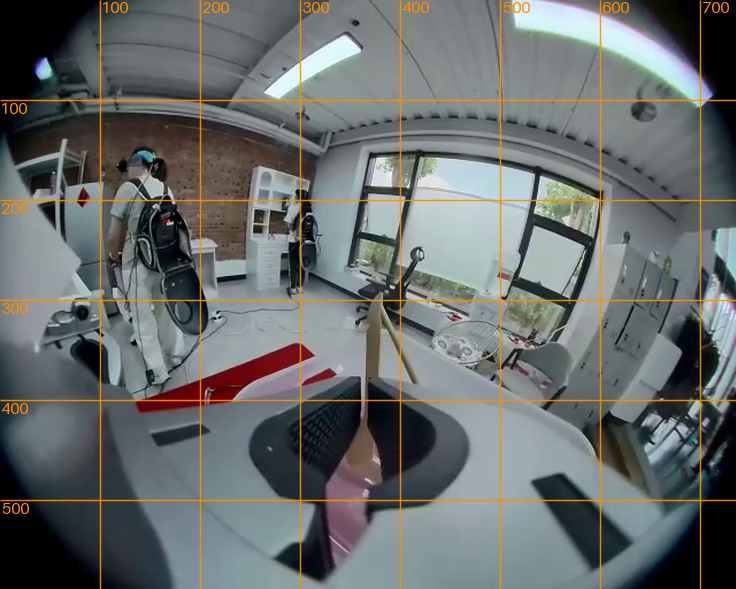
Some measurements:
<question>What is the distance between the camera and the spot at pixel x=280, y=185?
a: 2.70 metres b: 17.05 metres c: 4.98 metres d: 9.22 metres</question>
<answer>a</answer>
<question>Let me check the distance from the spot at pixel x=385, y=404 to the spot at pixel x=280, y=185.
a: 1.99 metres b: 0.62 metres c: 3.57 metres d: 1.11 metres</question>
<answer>c</answer>
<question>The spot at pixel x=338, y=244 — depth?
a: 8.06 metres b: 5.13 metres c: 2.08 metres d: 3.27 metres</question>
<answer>d</answer>
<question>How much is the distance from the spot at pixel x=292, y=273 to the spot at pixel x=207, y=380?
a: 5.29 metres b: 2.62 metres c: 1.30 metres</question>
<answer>b</answer>
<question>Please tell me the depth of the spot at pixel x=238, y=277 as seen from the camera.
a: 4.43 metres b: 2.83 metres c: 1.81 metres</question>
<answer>b</answer>
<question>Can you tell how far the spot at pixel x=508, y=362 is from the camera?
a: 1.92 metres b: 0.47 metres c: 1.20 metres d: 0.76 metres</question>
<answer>c</answer>
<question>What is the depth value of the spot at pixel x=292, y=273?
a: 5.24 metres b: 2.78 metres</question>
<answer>b</answer>
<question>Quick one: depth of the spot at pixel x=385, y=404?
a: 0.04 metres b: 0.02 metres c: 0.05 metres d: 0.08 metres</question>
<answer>d</answer>
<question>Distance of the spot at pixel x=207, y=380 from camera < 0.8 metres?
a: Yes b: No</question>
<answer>a</answer>
